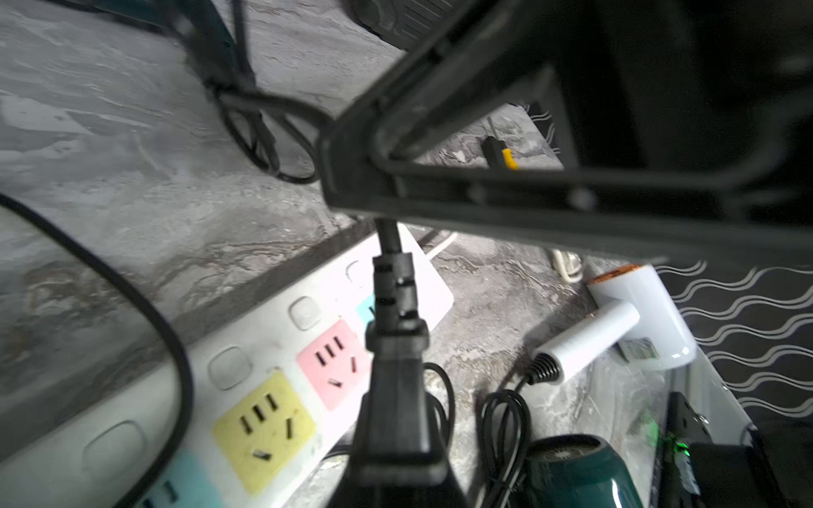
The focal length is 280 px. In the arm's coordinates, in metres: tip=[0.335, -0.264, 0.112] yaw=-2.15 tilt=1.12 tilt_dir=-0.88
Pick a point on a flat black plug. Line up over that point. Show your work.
Flat black plug: at (396, 386)
Going straight down, the gripper lands at: (330, 412)
Offset right in the image: about -0.013 m, ignoring height (the point only appears right of the landing spot because of the viewpoint)
Offset up in the image: about 0.001 m
Image right, in the arm's axes = (cos(yaw), sin(yaw)) = (cos(-2.15), sin(-2.15)) = (-0.547, -0.837)
Image up, in the arm's axes = (-sin(yaw), cos(yaw)) = (0.837, -0.547)
Move = offset right * image right + offset up * image up = -0.013 * (-0.547, -0.837) + 0.001 * (0.837, -0.547) = (0.008, 0.010) m
Target = tip + move = (0.335, -0.264) + (0.008, 0.010) = (0.343, -0.254) m
Distance to move = sqrt(0.008^2 + 0.010^2) = 0.013 m
Lined up before moving (within 0.02 m)? 0.013 < 0.02, so yes
